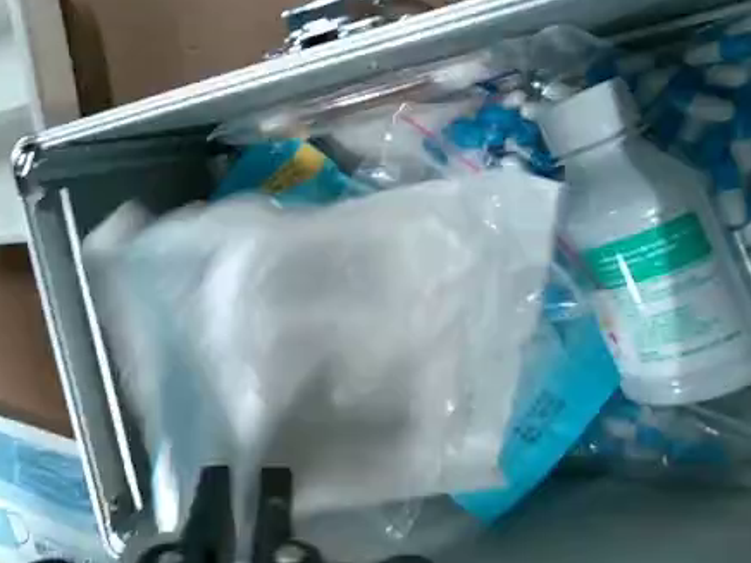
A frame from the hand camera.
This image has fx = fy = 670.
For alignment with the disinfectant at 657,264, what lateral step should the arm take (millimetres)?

Right: 117 millimetres.

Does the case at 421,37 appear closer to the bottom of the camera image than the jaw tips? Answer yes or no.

No.

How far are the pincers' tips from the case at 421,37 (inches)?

4.4 inches.

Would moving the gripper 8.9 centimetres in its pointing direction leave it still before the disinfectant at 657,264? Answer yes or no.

No.

